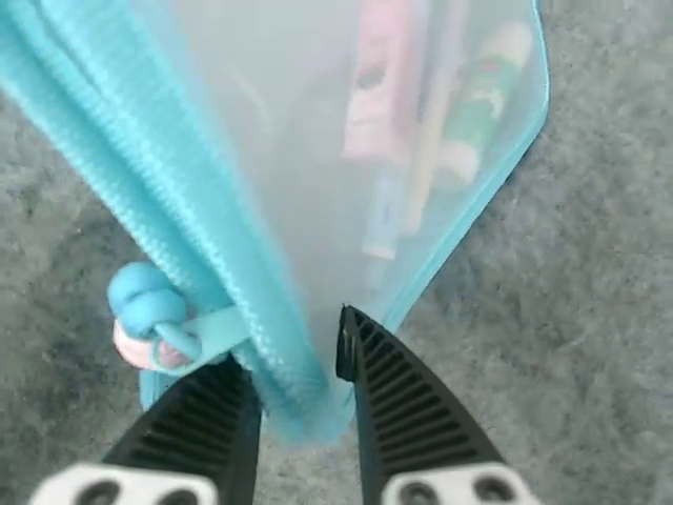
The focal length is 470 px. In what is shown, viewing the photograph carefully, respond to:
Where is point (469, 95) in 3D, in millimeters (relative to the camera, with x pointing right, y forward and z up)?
(54, 206, 68)

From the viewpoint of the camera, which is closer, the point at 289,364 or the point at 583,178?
the point at 289,364

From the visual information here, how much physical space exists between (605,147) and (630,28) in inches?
2.50

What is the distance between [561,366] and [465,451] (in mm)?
168

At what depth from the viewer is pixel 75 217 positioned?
216 mm

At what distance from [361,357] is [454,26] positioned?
0.513ft

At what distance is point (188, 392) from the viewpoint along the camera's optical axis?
9.6cm

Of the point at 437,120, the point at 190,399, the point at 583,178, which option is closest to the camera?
the point at 190,399

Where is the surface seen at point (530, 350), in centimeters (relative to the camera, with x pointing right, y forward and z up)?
(8.9, 22.8, -4.7)

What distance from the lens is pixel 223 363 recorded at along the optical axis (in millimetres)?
106

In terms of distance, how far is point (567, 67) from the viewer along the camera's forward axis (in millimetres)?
237

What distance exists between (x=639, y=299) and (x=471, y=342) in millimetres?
86

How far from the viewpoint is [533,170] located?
0.763ft

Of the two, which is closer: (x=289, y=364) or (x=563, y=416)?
(x=289, y=364)

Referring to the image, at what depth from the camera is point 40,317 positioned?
21.4 cm

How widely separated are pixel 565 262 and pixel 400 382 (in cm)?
16.3

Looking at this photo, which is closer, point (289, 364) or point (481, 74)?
point (289, 364)

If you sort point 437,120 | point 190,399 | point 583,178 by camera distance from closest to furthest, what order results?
point 190,399 < point 437,120 < point 583,178

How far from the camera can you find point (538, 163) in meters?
0.233

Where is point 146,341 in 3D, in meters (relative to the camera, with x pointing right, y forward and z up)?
(-0.037, 0.087, -0.016)

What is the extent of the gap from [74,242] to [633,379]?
271 millimetres

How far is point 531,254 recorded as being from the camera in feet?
0.757

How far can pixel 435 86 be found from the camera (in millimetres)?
199
